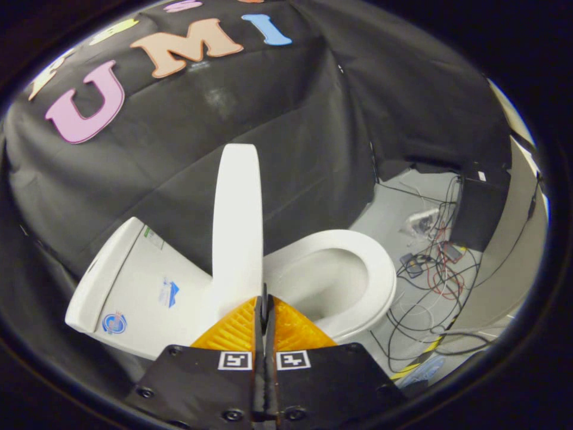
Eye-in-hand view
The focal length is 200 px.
Prompt: Work out how far the point at x=354, y=225 is from the camera's viewpoint. Use m. Use a full sentence.
Response: Judging by eye, the point at x=354, y=225 is 1.066 m from the camera.

Prompt: I'd like to know the distance between the point at x=182, y=91 and the tank at x=136, y=286. Use m. Use a full sentence.
Response: The straight-line distance between the point at x=182, y=91 and the tank at x=136, y=286 is 0.667 m.

Prompt: Distance, the point at x=344, y=360 to the point at x=354, y=225 (m)? Use a full sentence.
Response: The distance separating the point at x=344, y=360 and the point at x=354, y=225 is roughly 1.072 m.

Prompt: How much distance separates the camera from the tank at x=136, y=286 (m)? Use a full sentence.
Response: The tank at x=136, y=286 lies at roughly 0.270 m from the camera.

Prompt: Compute the norm of the vector from the point at x=324, y=251 to the point at x=347, y=334. Use m. Use a full sentence.
Response: The vector from the point at x=324, y=251 to the point at x=347, y=334 has a length of 0.253 m.

Prompt: For this image, determine the depth of the point at x=344, y=360. Use m. Use a full sentence.
Response: The point at x=344, y=360 is at a depth of 0.057 m.

